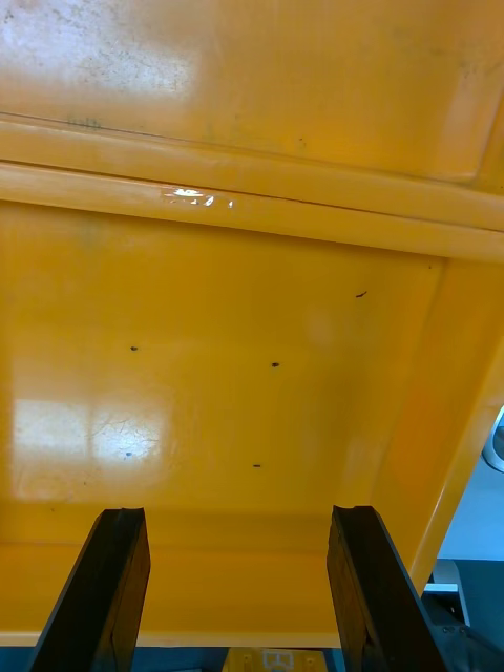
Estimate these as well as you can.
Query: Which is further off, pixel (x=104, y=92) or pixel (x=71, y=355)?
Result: pixel (x=71, y=355)
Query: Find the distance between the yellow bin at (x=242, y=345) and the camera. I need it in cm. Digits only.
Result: 27.5
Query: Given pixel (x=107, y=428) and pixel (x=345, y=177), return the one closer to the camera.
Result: pixel (x=345, y=177)
